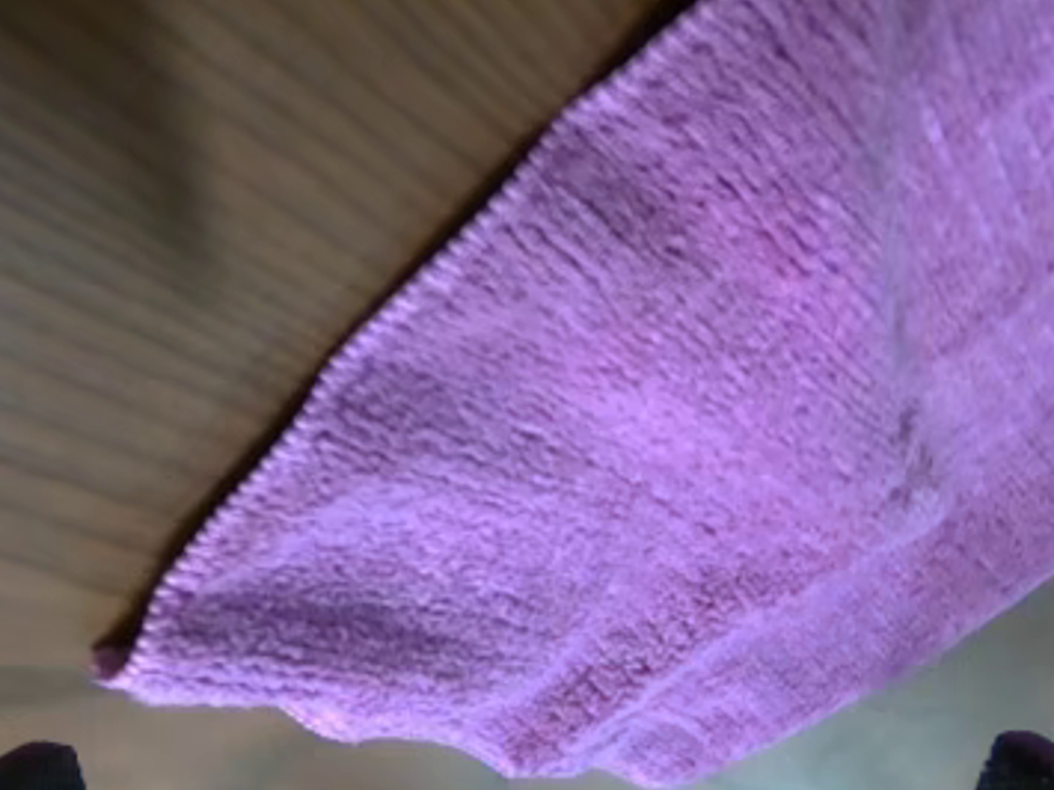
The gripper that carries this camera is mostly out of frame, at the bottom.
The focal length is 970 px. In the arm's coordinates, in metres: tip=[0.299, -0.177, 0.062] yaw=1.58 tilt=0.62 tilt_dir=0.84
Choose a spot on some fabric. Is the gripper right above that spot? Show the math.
Fabric: at (898, 271)
Spot straight below the gripper: (266, 329)
Gap right in the image ≈ 0.124 m
Gap up in the image ≈ -0.030 m (measured parallel to the ground, though from here the point appears above the landing spot)
Image right, in the arm's axes = (cos(yaw), sin(yaw)) = (cos(1.58), sin(1.58)) = (-0.009, 1.000)
Image up, in the arm's axes = (-sin(yaw), cos(yaw)) = (-1.000, -0.009)
Move = gap right × image right + gap up × image up = 0.124 × (-0.009, 1.000) + (-0.030) × (-1.000, -0.009) = (0.029, 0.124) m
New position = tip + move = (0.299, -0.177) + (0.029, 0.124) = (0.328, -0.053) m
Length of the move = √(0.029² + 0.124²) = 0.127 m
Lined up (within 0.02 m)? 0.127 ≥ 0.02, so no
